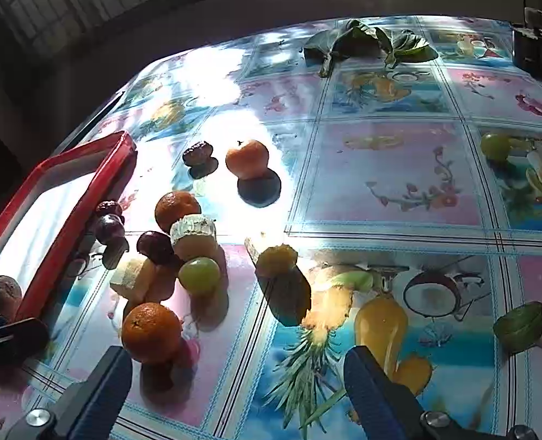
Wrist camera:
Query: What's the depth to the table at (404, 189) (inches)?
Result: 9.0 in.
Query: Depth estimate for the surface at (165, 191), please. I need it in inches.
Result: 12.3 in, roughly.
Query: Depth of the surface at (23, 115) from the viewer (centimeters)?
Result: It's about 157.1 cm away.
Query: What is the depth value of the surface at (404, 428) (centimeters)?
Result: Looks like 6.6 cm.
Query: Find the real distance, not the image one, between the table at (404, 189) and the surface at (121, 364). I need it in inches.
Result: Looks like 8.3 in.
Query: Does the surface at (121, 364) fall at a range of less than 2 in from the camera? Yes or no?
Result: No
